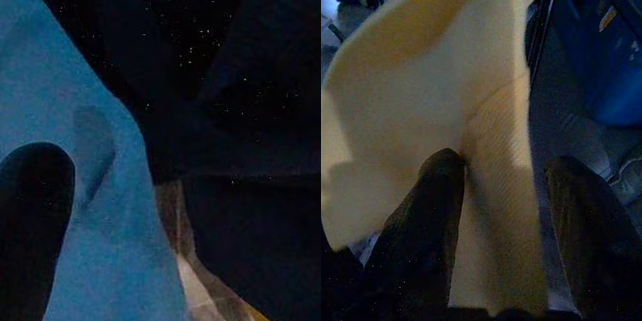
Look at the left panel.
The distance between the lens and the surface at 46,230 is 86 mm.
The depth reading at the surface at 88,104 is 135 mm.
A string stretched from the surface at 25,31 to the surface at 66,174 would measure 58 mm.
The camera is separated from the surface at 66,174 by 98 mm.
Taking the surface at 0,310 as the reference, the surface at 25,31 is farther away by 65 mm.
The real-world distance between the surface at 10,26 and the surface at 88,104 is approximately 33 mm.
